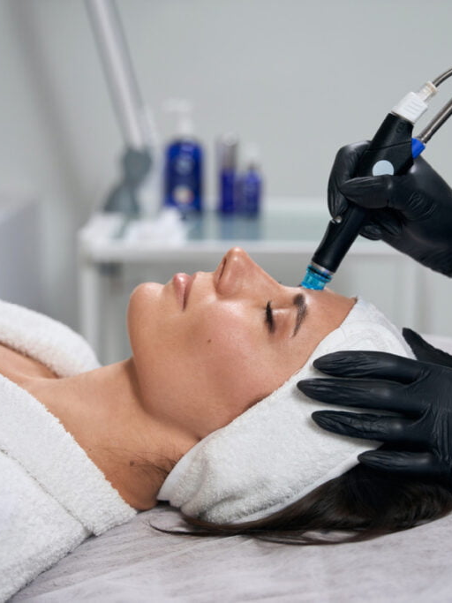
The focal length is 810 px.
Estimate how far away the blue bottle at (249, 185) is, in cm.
228.9
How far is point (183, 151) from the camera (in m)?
2.279
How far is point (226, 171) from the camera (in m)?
2.301
